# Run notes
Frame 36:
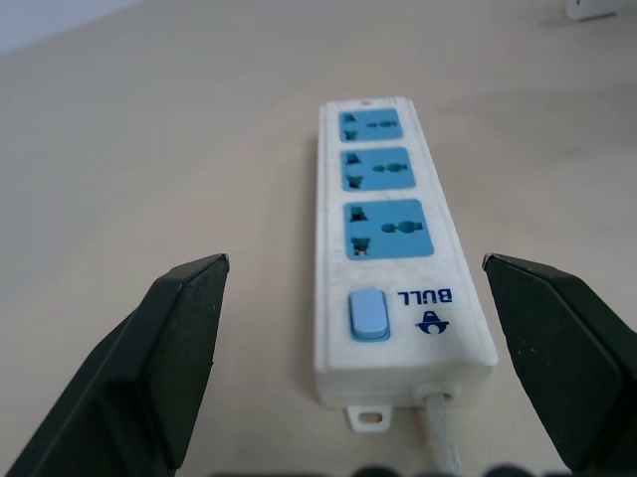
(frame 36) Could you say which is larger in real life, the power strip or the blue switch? The power strip.
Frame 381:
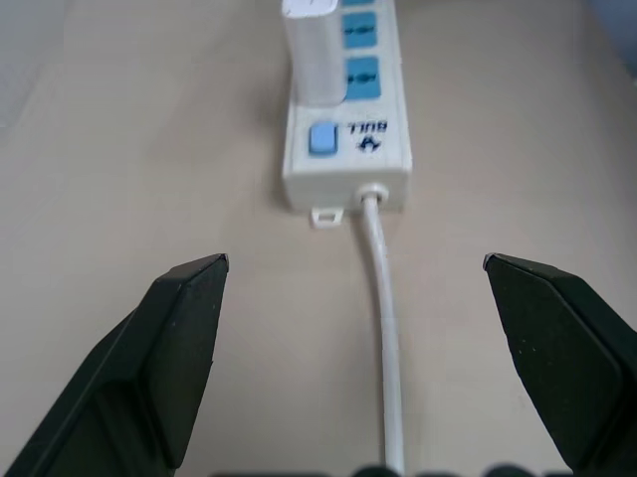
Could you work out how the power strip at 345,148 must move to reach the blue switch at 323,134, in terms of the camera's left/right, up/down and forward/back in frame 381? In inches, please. Left 0.4 inches, up 0.3 inches and forward 0.1 inches.
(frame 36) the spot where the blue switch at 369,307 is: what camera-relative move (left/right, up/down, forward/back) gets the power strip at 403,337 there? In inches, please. Left 0.4 inches, up 0.3 inches and forward 0.2 inches.
